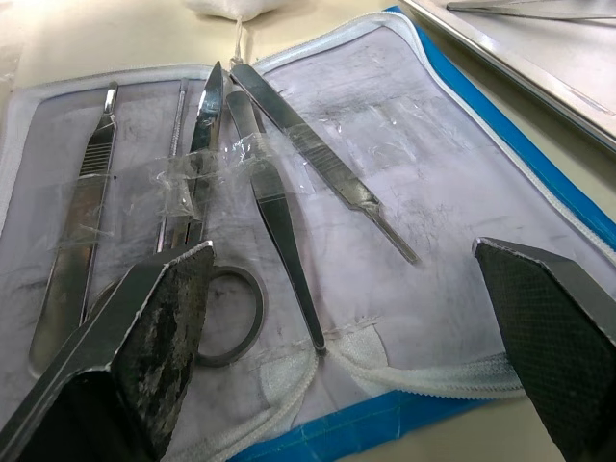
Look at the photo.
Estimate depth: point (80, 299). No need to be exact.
10 centimeters
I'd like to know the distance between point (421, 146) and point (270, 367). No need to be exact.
8 centimeters
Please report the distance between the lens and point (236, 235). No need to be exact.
11 centimeters
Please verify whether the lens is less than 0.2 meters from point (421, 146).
Yes
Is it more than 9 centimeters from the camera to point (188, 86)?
Yes
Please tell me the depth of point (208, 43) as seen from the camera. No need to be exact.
20 centimeters
